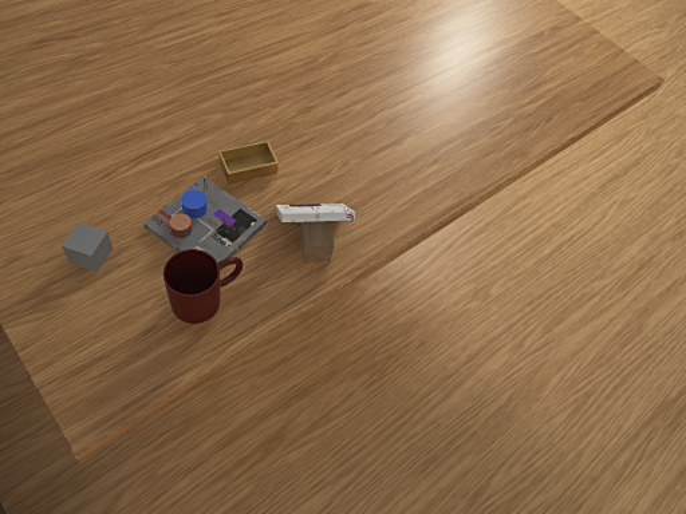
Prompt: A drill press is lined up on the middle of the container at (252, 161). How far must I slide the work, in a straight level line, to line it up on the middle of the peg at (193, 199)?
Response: about 125 millimeters

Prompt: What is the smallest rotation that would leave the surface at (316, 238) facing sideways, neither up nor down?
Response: about 88 deg

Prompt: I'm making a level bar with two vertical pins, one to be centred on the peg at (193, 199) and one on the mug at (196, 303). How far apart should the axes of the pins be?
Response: about 154 millimeters

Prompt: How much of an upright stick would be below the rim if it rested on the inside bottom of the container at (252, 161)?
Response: about 22 millimeters

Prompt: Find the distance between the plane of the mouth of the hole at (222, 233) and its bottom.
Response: about 4 millimeters

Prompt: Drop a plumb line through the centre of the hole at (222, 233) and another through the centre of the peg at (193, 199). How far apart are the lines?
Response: about 61 millimeters

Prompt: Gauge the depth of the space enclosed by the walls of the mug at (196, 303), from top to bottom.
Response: about 79 millimeters

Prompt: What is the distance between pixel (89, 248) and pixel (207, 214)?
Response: about 174 millimeters

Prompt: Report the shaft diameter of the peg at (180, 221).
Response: about 30 millimeters

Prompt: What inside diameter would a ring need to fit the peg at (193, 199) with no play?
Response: about 36 millimeters

